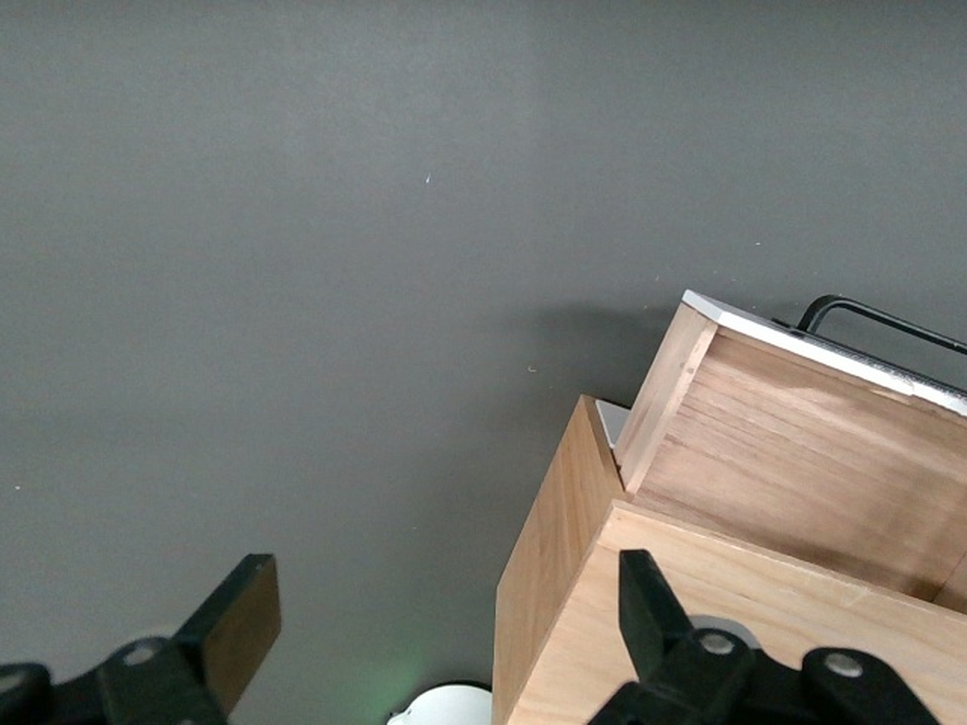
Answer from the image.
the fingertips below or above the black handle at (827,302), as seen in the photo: below
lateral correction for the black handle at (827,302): right
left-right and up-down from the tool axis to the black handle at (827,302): right 0.241 m; up 0.087 m
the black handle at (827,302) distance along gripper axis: 0.241 m
